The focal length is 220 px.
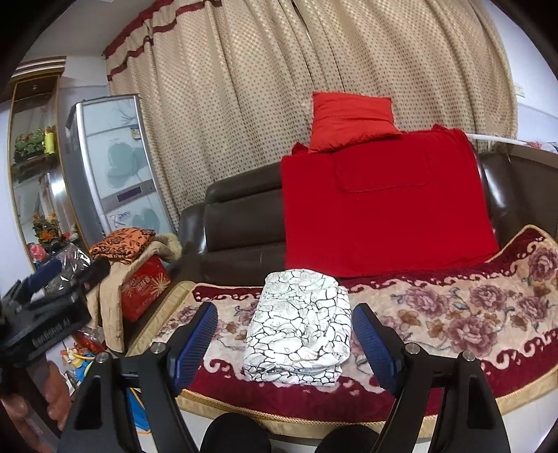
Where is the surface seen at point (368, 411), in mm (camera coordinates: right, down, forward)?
(169, 330, 307)

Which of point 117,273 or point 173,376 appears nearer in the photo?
point 173,376

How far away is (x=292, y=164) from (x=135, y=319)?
0.963 metres

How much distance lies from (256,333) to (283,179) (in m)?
0.669

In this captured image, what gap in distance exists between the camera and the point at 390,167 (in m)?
0.743

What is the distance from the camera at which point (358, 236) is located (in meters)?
0.787

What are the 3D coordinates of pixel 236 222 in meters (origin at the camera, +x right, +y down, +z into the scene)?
(-0.219, -0.107, 1.013)

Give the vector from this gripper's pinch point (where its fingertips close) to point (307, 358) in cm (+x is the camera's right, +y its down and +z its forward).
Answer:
(4.5, 17.8, 23.5)

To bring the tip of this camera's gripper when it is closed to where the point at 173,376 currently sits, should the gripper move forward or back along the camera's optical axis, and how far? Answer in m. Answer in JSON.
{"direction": "back", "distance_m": 0.061}

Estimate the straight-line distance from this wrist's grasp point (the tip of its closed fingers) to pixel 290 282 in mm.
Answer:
504

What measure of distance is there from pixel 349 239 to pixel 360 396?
0.571m

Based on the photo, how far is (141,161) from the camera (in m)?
1.120

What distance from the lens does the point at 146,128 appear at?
1.110m

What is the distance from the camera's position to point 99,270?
130 millimetres

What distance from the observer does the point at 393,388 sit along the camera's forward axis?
0.216 feet

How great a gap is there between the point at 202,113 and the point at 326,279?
3.774 feet

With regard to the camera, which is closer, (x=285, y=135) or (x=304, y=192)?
(x=304, y=192)

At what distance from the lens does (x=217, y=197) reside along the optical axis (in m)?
1.093

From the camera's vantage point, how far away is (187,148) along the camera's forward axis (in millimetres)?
1162

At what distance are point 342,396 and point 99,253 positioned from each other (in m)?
0.974

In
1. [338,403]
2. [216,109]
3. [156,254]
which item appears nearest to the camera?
[338,403]

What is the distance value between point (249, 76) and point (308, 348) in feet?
4.106

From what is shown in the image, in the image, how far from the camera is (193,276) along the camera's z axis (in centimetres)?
102.1

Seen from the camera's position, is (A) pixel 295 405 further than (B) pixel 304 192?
No

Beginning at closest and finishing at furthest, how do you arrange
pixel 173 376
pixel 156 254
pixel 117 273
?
pixel 173 376
pixel 117 273
pixel 156 254

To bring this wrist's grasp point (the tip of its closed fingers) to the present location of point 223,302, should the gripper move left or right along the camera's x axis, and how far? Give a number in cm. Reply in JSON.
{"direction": "left", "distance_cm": 24.2}

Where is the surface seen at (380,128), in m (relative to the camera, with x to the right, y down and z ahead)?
(0.418, -0.498, 0.754)
